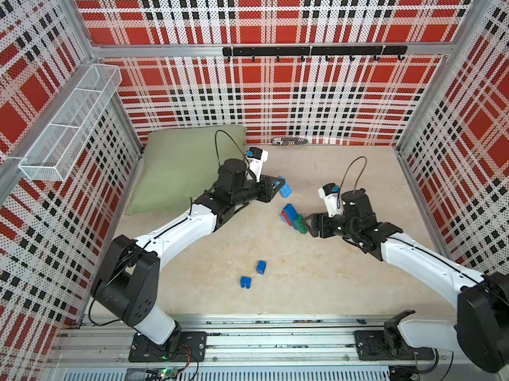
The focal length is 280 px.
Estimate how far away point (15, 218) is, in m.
0.646
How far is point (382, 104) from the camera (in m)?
1.124
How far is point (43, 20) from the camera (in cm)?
74.0
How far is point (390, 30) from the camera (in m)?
0.885
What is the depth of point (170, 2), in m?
0.821
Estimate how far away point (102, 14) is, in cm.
84.4
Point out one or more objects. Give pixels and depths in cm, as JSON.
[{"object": "green circuit board", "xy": [153, 374], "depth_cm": 73.1}, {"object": "flag print rolled pouch", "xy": [279, 140], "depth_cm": 123.2}, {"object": "white wire basket shelf", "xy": [54, 151], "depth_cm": 70.6}, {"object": "black hook rail", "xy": [228, 51], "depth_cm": 89.5}, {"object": "aluminium base rail", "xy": [241, 355], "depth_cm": 74.1}]
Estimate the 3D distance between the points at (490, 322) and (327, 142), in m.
0.936
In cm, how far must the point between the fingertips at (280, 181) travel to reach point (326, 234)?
19.9
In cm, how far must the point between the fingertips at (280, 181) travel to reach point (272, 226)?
23.3
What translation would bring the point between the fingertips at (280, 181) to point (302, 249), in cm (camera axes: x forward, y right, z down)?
10.4, 8.1, 23.2
